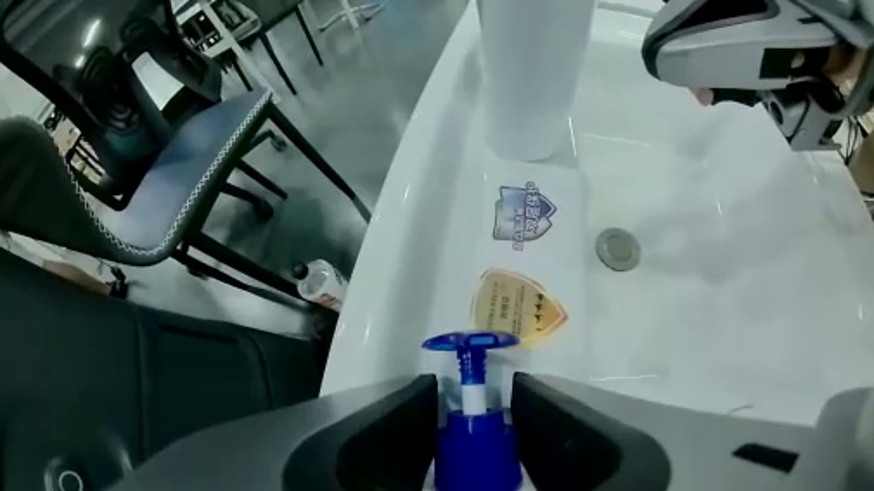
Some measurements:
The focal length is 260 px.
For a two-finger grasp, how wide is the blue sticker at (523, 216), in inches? 1.3 in
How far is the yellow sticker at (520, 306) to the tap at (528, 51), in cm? 12.3 cm
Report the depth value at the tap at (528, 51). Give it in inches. 4.0 in
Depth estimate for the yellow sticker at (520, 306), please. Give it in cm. 12.8 cm
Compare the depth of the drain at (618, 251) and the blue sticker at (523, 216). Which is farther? the drain
